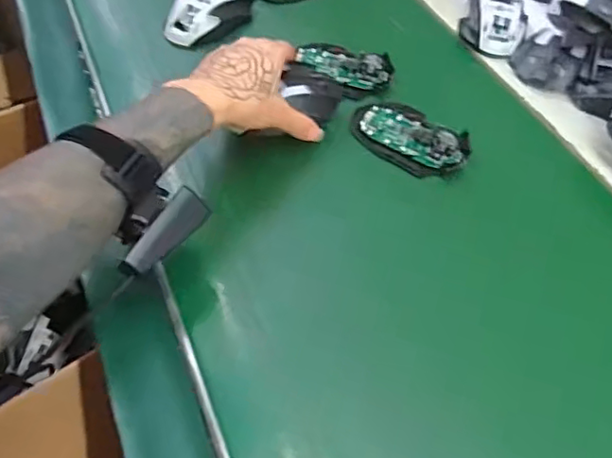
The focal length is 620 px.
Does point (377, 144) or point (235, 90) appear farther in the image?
point (377, 144)

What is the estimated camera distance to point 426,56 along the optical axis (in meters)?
0.699

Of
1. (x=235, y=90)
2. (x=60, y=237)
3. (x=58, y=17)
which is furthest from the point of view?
(x=58, y=17)

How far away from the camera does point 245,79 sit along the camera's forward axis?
49.0cm

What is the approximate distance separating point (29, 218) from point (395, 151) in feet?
1.109

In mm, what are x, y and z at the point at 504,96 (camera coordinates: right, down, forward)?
(213, -143, 646)

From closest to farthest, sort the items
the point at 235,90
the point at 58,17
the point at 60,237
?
the point at 60,237
the point at 235,90
the point at 58,17

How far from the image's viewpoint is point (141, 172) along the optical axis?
40.7 centimetres

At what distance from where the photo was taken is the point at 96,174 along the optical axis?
38.6cm

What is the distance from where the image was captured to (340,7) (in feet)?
2.435

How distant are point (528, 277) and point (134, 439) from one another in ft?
1.239

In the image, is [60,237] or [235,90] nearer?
[60,237]

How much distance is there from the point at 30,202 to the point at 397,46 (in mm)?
487

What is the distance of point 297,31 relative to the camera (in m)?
0.718

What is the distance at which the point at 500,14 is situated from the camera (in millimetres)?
674

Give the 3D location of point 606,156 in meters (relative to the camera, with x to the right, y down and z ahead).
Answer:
(0.295, -0.073, 0.599)

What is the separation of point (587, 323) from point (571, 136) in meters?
0.180

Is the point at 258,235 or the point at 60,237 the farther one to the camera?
the point at 258,235

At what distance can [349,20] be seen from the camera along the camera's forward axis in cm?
73.1

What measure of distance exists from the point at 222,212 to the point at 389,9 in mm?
355

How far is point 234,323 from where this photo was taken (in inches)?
22.88

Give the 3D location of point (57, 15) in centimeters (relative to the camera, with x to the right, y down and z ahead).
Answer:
(-27.9, -24.1, 66.8)

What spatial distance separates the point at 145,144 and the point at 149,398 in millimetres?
171
